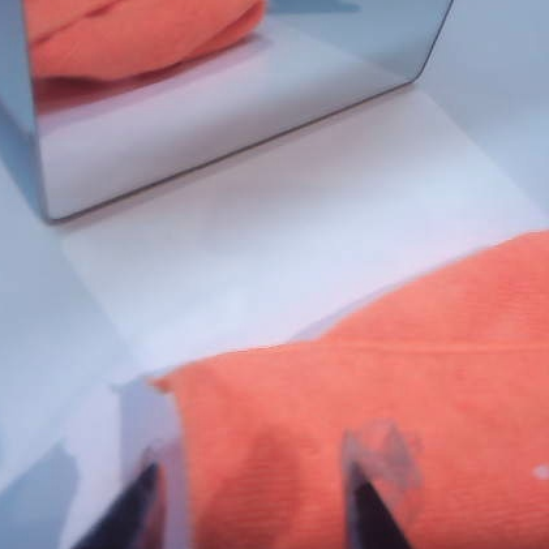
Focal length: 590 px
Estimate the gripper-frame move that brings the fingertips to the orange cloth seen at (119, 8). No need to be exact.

37 mm to the left, 61 mm up, 87 mm forward

